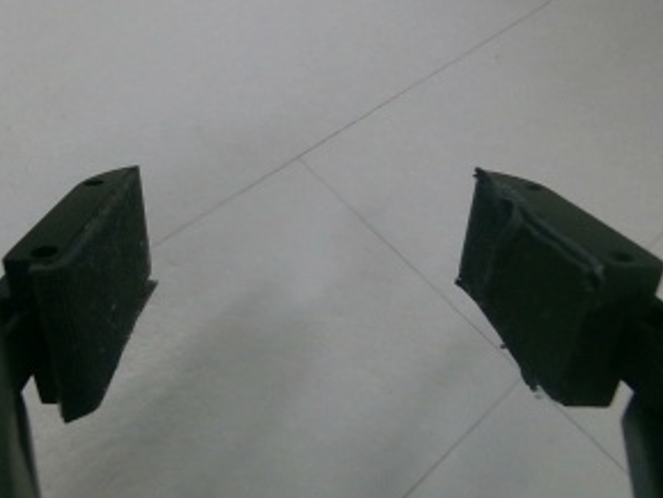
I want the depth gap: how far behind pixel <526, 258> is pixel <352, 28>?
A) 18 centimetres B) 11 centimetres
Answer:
B)
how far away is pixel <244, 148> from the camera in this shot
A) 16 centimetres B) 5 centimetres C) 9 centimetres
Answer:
A)
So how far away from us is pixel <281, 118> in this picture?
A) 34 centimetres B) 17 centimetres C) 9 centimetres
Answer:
B)
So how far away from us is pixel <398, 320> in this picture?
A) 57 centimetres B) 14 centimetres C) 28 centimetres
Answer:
B)
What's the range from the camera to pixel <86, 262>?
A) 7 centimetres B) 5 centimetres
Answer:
A)
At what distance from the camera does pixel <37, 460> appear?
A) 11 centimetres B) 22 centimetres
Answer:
A)
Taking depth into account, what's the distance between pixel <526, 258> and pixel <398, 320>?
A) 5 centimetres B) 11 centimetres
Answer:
A)
